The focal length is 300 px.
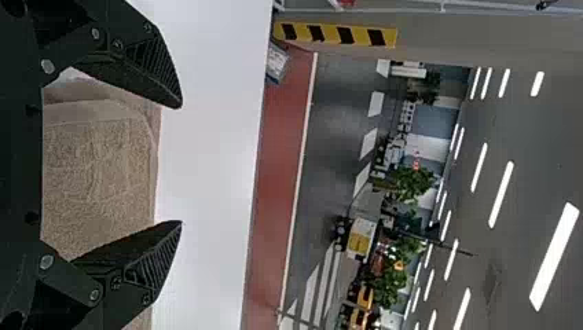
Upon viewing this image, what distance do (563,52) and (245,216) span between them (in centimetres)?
180.5

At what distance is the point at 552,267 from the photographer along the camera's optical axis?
10.412ft

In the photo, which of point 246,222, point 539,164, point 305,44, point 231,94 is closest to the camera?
point 231,94

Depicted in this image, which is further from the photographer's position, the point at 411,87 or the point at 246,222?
the point at 411,87

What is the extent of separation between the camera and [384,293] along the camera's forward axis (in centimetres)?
965.3

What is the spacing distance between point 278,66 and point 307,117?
1.17 meters

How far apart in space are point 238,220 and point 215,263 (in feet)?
0.22

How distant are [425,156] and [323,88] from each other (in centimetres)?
1190.9

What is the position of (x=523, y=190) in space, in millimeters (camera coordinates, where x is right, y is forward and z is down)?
(3528, 4493, 408)

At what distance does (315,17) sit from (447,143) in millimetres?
13442

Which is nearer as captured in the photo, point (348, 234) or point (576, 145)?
point (576, 145)

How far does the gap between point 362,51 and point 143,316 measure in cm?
213.7

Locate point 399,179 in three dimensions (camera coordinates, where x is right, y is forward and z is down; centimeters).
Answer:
(321.2, 886.7, 46.9)

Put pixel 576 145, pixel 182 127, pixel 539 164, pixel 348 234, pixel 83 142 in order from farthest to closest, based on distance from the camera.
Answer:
pixel 348 234, pixel 539 164, pixel 576 145, pixel 182 127, pixel 83 142

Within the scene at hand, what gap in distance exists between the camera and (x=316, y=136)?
11.410 ft

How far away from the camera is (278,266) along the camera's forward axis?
317.8 centimetres

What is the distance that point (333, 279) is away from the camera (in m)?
6.43

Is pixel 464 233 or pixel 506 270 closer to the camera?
pixel 506 270

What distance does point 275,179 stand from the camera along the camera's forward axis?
2.62m

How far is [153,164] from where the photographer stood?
26.0 centimetres

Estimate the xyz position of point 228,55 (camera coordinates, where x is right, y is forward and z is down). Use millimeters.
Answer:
(-72, 341, -124)

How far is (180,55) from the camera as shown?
0.28 metres

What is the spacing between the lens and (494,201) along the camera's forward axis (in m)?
5.72
